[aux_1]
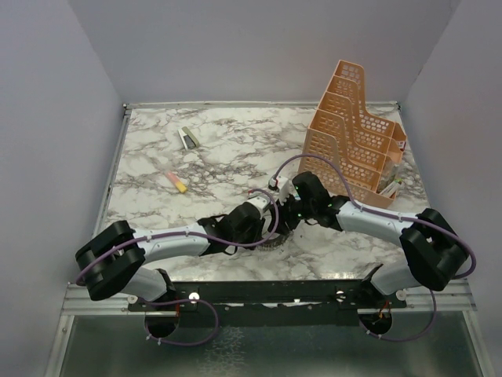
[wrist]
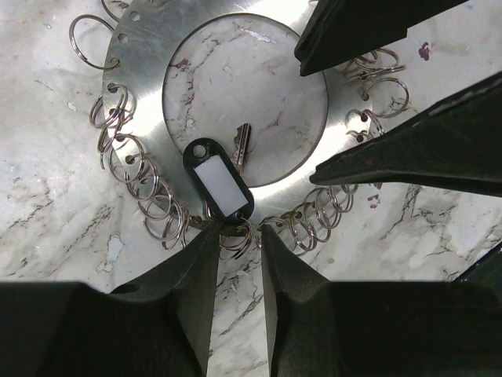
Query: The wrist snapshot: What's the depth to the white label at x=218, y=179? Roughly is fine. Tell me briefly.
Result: 155 mm.
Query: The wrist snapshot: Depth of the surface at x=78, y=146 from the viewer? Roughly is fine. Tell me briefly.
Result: Looks like 146 mm.
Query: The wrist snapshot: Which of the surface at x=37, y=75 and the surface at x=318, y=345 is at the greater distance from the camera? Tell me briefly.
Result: The more distant is the surface at x=37, y=75.
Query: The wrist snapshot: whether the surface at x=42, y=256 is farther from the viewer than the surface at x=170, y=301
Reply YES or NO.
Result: YES
